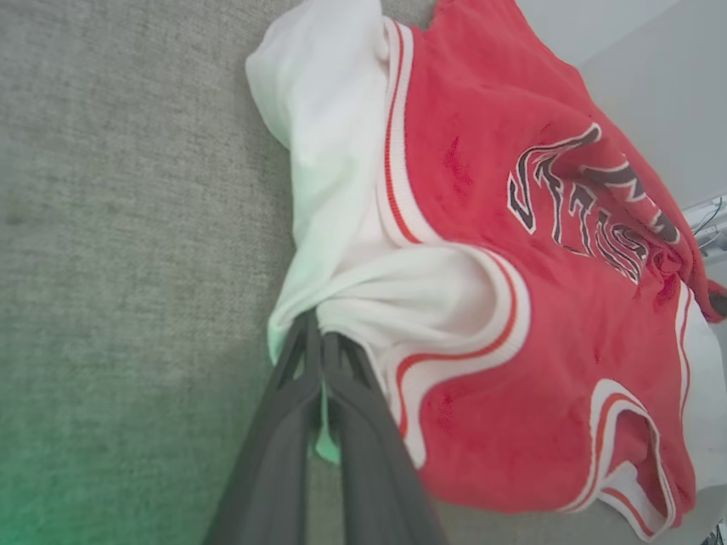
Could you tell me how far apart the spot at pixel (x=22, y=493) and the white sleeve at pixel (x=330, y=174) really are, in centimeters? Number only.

9.2

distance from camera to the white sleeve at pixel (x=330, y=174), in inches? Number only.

4.3

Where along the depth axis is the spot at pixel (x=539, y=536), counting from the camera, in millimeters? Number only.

162

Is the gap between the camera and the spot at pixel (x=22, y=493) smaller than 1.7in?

no

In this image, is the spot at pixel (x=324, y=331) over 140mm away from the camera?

no

